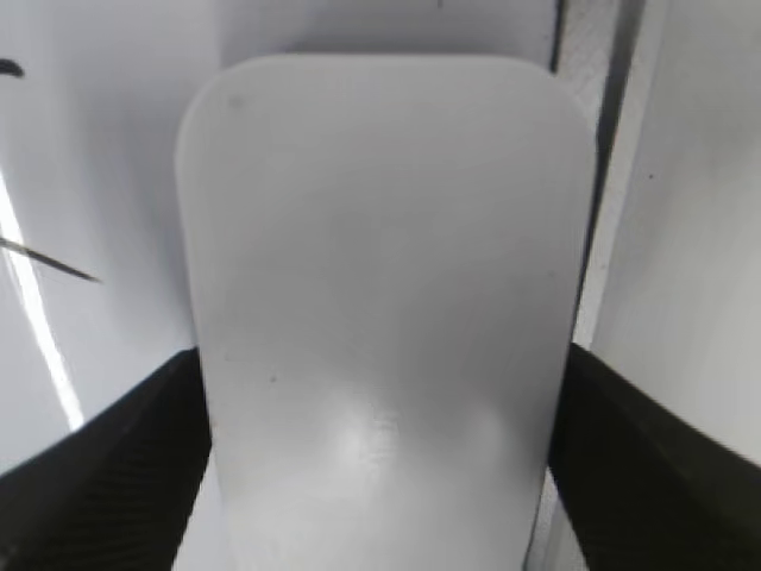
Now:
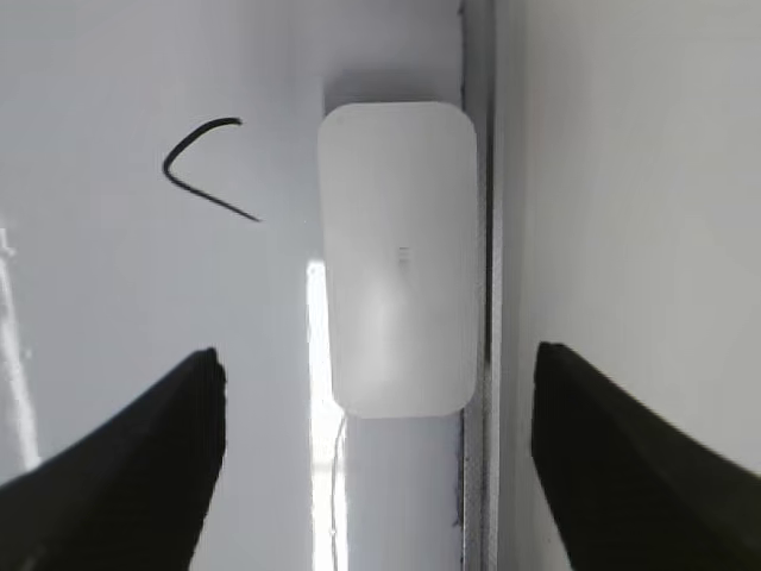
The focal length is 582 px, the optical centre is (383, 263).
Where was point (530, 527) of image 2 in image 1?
out of view
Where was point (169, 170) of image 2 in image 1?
out of view
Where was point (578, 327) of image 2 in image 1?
hidden
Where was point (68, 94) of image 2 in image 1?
out of view
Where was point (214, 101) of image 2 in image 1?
out of view
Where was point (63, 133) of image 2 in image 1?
out of view
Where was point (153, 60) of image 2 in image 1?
out of view
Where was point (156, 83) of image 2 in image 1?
out of view
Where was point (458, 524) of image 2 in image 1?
out of view
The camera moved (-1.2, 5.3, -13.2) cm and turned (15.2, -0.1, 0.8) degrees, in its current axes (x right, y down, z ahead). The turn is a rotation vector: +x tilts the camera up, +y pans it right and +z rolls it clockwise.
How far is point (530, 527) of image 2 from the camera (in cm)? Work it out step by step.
Match in image 1: out of view, so can't triangulate
Depth ≈ 29.8 cm
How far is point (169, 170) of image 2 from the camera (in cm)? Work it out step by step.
Match in image 1: out of view, so can't triangulate
Depth ≈ 25.1 cm
